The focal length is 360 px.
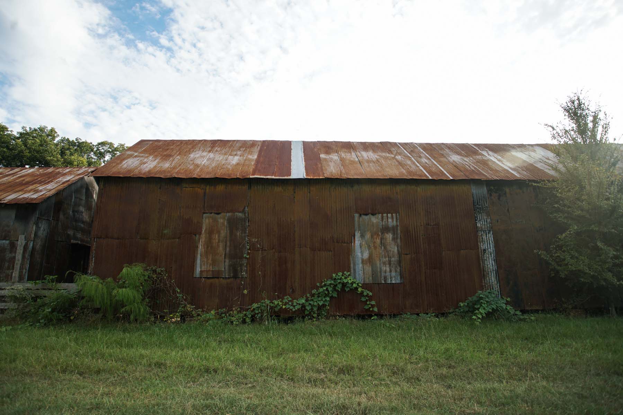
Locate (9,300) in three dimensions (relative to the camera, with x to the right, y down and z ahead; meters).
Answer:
(-7.60, 2.34, 9.12)

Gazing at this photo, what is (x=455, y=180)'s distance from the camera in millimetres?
10727

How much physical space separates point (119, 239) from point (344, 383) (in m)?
7.66

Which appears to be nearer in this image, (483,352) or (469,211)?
(483,352)

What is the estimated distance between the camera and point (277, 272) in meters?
9.95

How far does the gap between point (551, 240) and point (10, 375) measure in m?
12.8

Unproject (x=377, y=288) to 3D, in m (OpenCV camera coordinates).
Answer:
(1.83, 2.23, 9.97)

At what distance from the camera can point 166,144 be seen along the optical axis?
43.4 ft

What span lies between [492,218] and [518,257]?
1338mm

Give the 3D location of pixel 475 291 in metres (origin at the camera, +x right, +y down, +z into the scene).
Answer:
(4.58, 2.35, 10.12)

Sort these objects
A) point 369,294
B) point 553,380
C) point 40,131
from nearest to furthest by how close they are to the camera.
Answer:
point 553,380 → point 369,294 → point 40,131

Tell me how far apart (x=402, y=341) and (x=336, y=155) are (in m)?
6.76

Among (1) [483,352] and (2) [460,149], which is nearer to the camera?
(1) [483,352]

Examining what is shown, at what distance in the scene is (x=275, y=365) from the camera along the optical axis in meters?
5.89

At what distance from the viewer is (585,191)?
9.19 meters

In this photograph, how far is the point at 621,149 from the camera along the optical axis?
1306cm

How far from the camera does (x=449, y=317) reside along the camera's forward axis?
9375 millimetres

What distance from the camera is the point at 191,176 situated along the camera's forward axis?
10211mm

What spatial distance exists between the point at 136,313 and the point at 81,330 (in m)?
1.11

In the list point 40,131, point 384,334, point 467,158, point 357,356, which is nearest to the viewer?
point 357,356

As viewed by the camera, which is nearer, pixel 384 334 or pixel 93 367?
pixel 93 367

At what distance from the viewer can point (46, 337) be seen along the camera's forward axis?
23.9 feet

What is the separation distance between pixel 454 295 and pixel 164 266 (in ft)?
26.4
